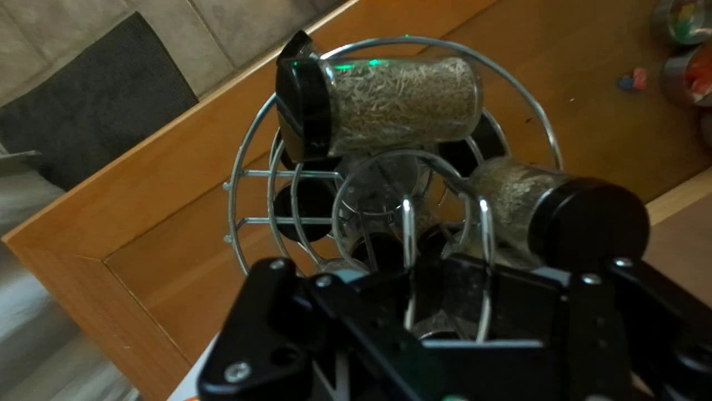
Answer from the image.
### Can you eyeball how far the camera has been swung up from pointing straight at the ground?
approximately 14°

